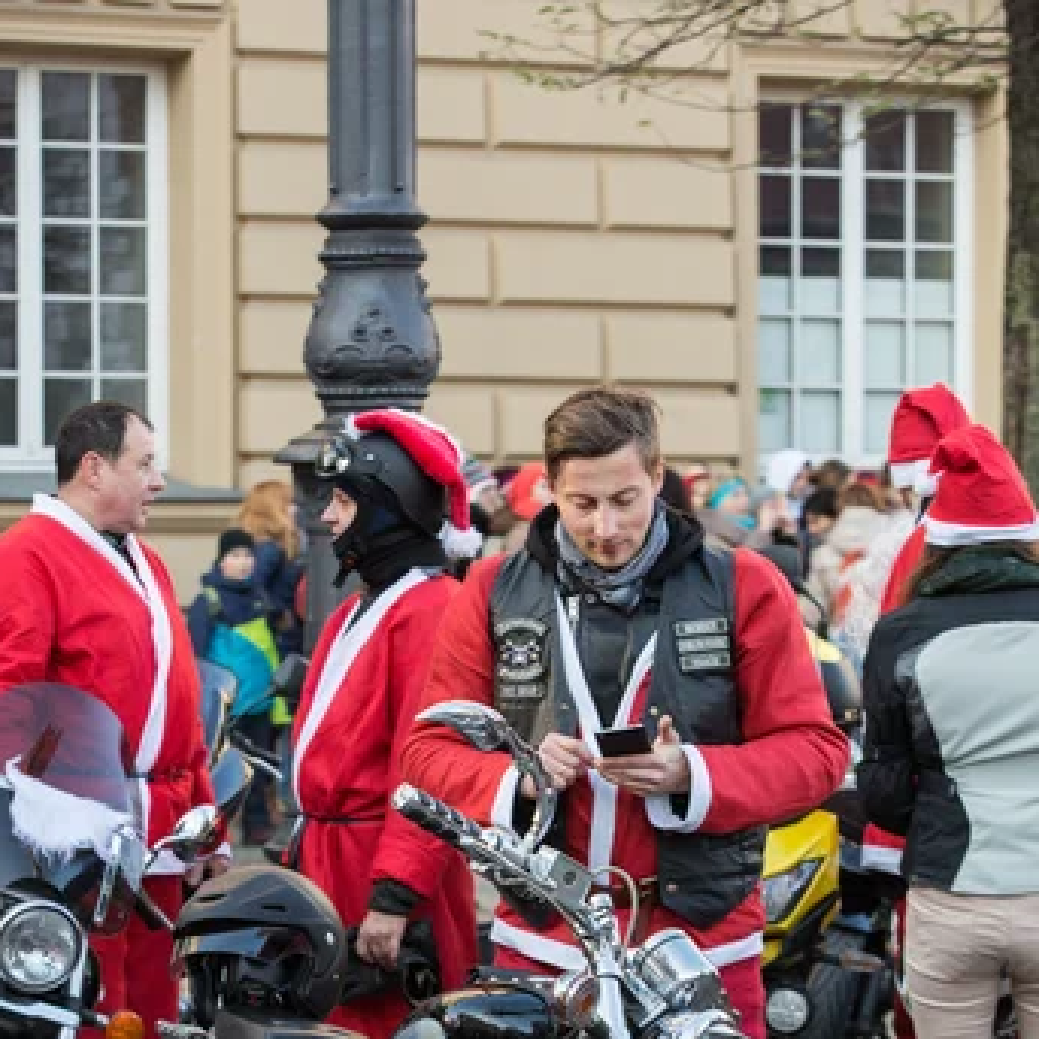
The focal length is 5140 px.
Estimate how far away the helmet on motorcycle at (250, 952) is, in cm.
782.3
